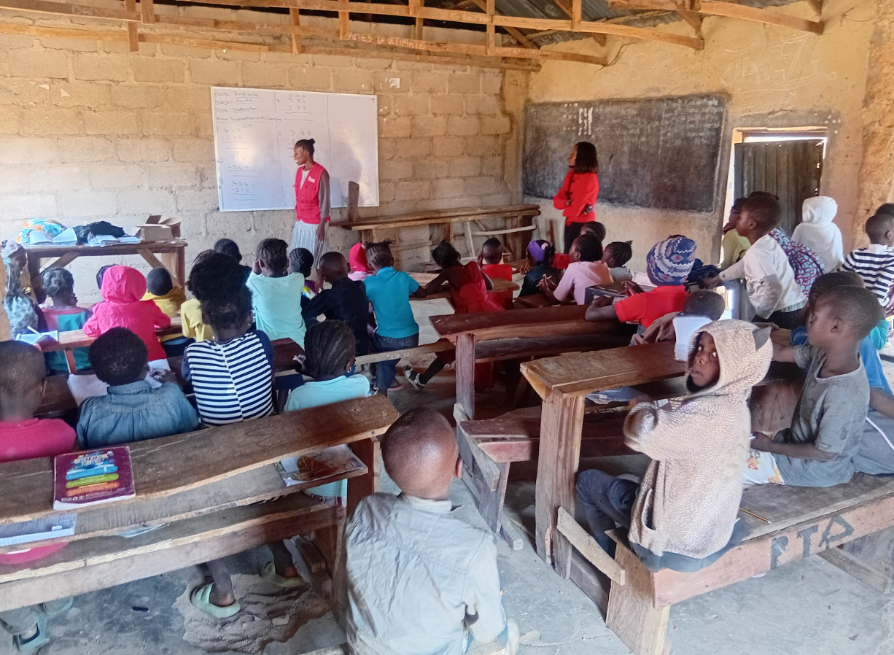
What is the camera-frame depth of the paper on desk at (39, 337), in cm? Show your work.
Edges: (15, 339), (58, 335)
Actual size across the line of sight ≈ 21.4 cm
Size in the image = √((58 − 15)² + (339 − 335)²) = 43 px
Focal length ≈ 650 px
Depth = focal length × actual size ÷ size in the image = 650 × 21.4 ÷ 43 = 323.5 cm
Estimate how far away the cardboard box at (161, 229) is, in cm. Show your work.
Edges: (136, 234), (180, 233)
Actual size across the line of sight ≈ 35.7 cm
Size in the image = √((180 − 136)² + (234 − 233)²) = 44 px
Depth = focal length × actual size ÷ size in the image = 650 × 35.7 ÷ 44 = 527.4 cm
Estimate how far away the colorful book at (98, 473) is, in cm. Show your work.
Edges: (53, 483), (132, 471)
Actual size across the line of sight ≈ 19.8 cm
Size in the image = √((132 − 53)² + (483 − 471)²) = 80 px
Depth = focal length × actual size ÷ size in the image = 650 × 19.8 ÷ 80 = 160.9 cm
